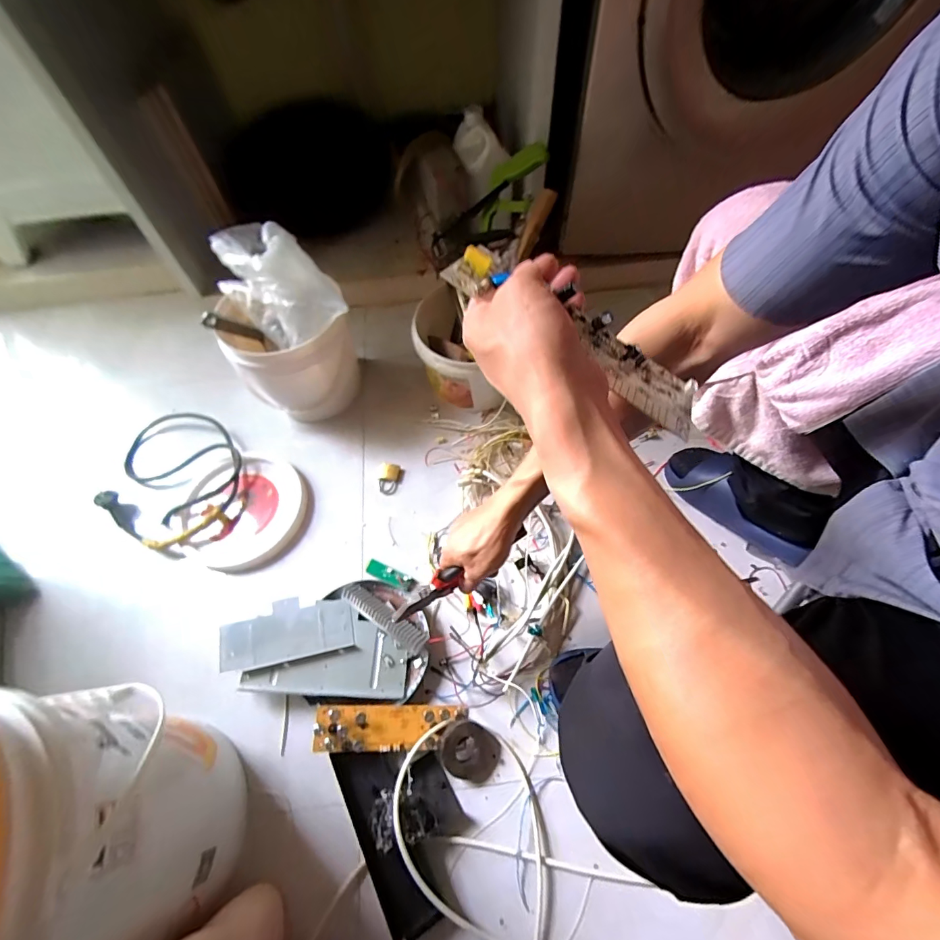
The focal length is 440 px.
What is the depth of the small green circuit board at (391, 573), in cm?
73.9
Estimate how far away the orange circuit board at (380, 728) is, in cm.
61.3
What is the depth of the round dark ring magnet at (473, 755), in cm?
60.2
